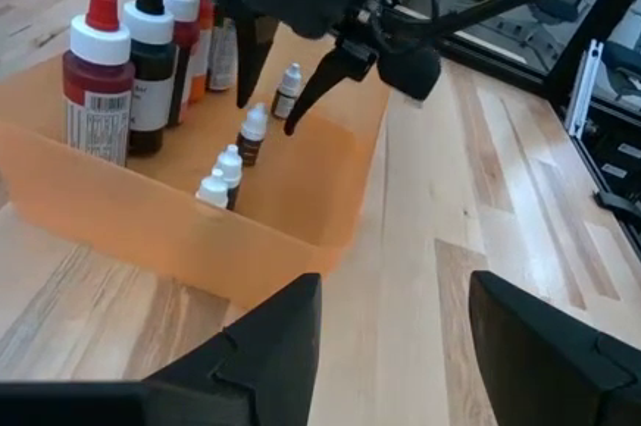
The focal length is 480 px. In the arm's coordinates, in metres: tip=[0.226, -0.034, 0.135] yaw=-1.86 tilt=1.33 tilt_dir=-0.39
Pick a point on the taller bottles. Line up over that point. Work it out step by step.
Taller bottles: pixel (100, 69)
Where the gripper would land: below the image
Gap right in the image ≈ -0.131 m
Gap up in the image ≈ 0.161 m
Image right, in the arm's axes = (cos(yaw), sin(yaw)) = (cos(-1.86), sin(-1.86)) = (-0.285, -0.958)
Image up, in the arm's axes = (-sin(yaw), cos(yaw)) = (0.958, -0.285)
Move = gap right × image right + gap up × image up = -0.131 × (-0.285, -0.958) + 0.161 × (0.958, -0.285) = (0.192, 0.080) m
Goal = tip + move = (0.226, -0.034) + (0.192, 0.080) = (0.418, 0.046) m
Length of the move = √(0.192² + 0.080²) = 0.208 m
Lined up before the move (within 0.02 m)? 0.208 ≥ 0.02, so no
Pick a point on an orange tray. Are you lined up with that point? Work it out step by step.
Orange tray: pixel (177, 246)
Where the gripper would land: below the image
Gap right in the image ≈ -0.068 m
Gap up in the image ≈ 0.111 m
Image right, in the arm's axes = (cos(yaw), sin(yaw)) = (cos(-1.86), sin(-1.86)) = (-0.285, -0.958)
Image up, in the arm's axes = (-sin(yaw), cos(yaw)) = (0.958, -0.285)
Move = gap right × image right + gap up × image up = -0.068 × (-0.285, -0.958) + 0.111 × (0.958, -0.285) = (0.126, 0.034) m
Goal = tip + move = (0.226, -0.034) + (0.126, 0.034) = (0.352, 0.000) m
Length of the move = √(0.126² + 0.034²) = 0.131 m
Lined up (within 0.02 m)? 0.131 ≥ 0.02, so no
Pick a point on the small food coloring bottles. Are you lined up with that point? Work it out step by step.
Small food coloring bottles: pixel (253, 135)
Where the gripper would land: below the image
Gap right in the image ≈ -0.052 m
Gap up in the image ≈ 0.235 m
Image right, in the arm's axes = (cos(yaw), sin(yaw)) = (cos(-1.86), sin(-1.86)) = (-0.285, -0.958)
Image up, in the arm's axes = (-sin(yaw), cos(yaw)) = (0.958, -0.285)
Move = gap right × image right + gap up × image up = -0.052 × (-0.285, -0.958) + 0.235 × (0.958, -0.285) = (0.240, -0.017) m
Goal = tip + move = (0.226, -0.034) + (0.240, -0.017) = (0.466, -0.051) m
Length of the move = √(0.240² + (-0.017)²) = 0.241 m
Lined up (within 0.02 m)? 0.241 ≥ 0.02, so no
